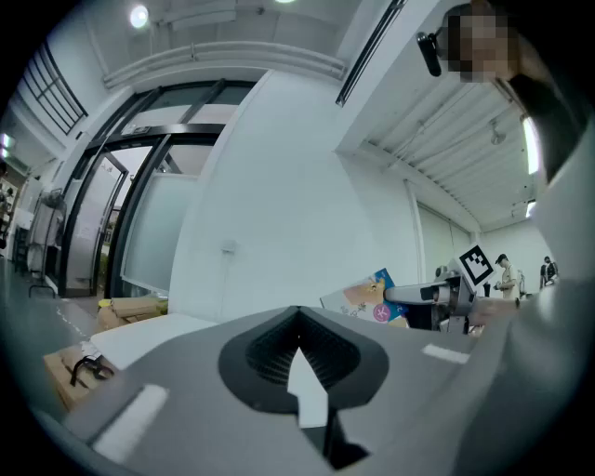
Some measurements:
From the camera, how far is the bandage box near (367,298) in centimetres? Leave out the unit.
Answer: 21.0
If I'm looking through this camera, how far away is point (273,162) in centimetres? Leave out the unit.
Answer: 115.8
camera to point (341,257) longer than camera to point (296,124)?
Answer: no
I need to know which of point (261,208) and point (396,240) is farther from the camera.
Answer: point (396,240)
